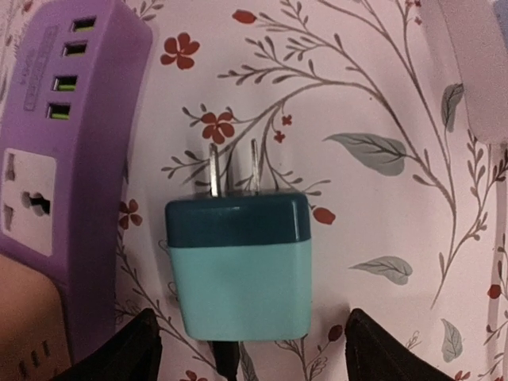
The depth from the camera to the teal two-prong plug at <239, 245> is 2.7 inches.
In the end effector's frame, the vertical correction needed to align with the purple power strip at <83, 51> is 3.9 inches up.
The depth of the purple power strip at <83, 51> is 2.8 inches.
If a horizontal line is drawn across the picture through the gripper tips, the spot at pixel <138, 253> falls above it.
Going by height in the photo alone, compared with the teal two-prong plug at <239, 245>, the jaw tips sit lower.
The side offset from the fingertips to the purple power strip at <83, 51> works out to 2.3 inches to the left.
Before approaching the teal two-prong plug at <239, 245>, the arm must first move 0.1 inches to the left and 1.7 inches up.
